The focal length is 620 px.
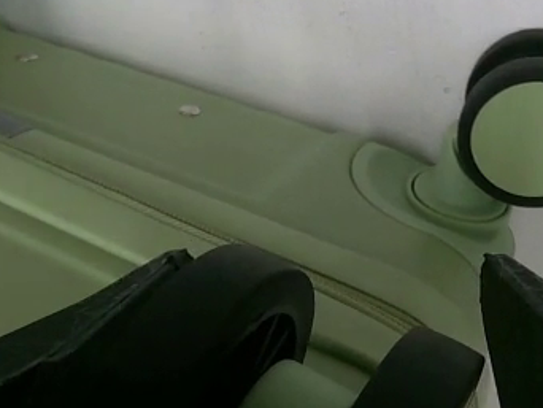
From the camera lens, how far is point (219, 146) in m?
0.26

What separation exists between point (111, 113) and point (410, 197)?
5.26 inches

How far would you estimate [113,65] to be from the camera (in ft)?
1.08

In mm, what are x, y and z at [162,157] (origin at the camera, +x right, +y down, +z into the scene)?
(-40, -17, 243)

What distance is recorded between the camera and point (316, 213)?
0.703ft

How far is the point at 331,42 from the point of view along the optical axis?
0.28 m

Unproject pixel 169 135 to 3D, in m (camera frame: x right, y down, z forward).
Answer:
(-0.041, -0.028, 0.261)

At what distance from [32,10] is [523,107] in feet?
0.95

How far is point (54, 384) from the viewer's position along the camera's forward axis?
0.292ft

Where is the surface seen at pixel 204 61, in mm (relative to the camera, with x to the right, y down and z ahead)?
(-34, -74, 327)

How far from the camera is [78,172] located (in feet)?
0.72

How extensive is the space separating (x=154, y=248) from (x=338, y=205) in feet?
0.22

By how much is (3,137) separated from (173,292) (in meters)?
0.15

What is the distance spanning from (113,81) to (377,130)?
0.13m

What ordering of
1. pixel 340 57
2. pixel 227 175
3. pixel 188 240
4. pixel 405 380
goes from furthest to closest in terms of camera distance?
1. pixel 340 57
2. pixel 227 175
3. pixel 188 240
4. pixel 405 380

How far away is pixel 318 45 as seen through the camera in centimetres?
28.8

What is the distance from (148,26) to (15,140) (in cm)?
12.4

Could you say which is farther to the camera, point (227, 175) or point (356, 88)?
point (356, 88)

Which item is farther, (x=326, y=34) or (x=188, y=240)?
(x=326, y=34)

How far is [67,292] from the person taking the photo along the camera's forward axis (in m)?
0.18

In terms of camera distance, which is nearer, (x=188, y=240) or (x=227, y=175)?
(x=188, y=240)

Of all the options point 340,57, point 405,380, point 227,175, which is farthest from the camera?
point 340,57

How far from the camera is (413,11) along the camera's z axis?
0.843ft
